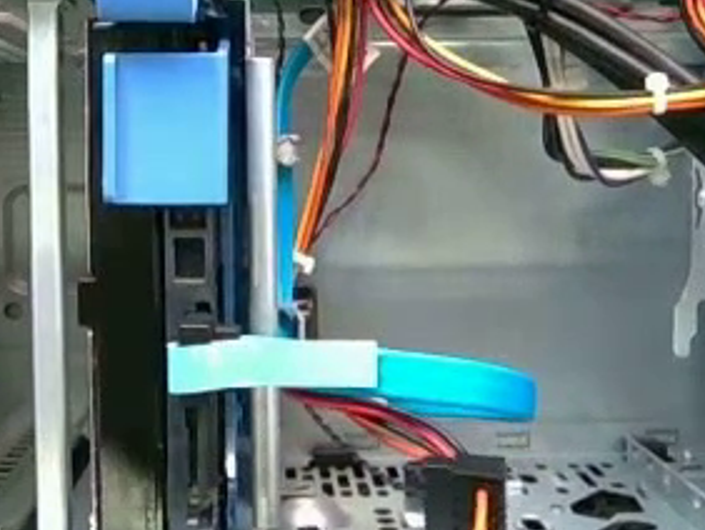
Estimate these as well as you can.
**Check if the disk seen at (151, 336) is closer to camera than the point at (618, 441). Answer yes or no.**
Yes.

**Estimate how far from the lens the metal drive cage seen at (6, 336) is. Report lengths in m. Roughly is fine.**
0.32 metres.

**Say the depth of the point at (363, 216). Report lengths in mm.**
330 millimetres.

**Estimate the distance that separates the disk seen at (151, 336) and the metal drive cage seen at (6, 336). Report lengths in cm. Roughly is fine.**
17 centimetres.

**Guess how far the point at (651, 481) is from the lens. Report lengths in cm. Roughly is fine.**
31 centimetres.

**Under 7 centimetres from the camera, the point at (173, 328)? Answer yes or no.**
No.

